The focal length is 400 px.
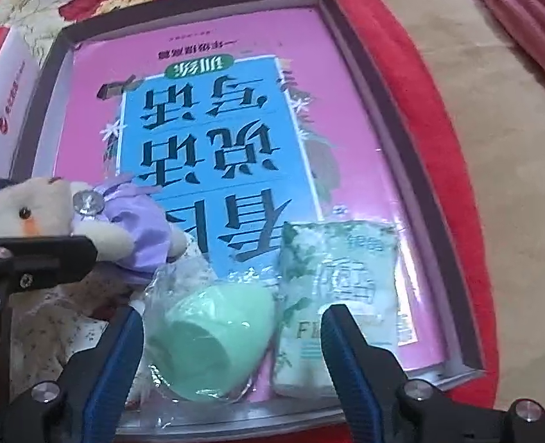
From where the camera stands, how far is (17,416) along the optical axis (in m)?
0.061

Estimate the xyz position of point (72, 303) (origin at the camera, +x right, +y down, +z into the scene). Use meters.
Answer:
(-0.090, 0.038, 0.159)

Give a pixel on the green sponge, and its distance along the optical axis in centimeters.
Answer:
[214,341], 13.7 centimeters

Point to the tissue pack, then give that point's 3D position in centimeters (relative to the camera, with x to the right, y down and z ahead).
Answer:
(336,277), at (2.6, 2.3, 16.1)

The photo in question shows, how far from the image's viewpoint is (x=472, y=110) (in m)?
0.249

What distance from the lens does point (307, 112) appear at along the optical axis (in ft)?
0.800

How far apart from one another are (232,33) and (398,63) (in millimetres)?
130

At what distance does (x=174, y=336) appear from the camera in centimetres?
14.2

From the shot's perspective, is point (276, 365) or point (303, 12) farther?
point (303, 12)

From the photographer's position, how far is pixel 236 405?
161 mm

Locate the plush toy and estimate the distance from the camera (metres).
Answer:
(34, 212), 0.133 metres

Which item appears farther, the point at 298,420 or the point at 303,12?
the point at 303,12

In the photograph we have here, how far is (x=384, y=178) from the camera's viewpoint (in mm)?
219

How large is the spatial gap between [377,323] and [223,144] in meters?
0.139

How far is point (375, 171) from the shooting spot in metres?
0.221

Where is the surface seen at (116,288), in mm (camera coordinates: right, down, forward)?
(-70, 31, 168)

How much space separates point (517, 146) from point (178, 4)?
28.2cm

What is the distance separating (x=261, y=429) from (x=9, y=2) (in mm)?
546

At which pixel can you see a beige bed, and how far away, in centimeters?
[528, 174], 22.5 centimeters

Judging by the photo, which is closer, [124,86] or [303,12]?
[124,86]

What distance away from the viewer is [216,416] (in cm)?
15.1
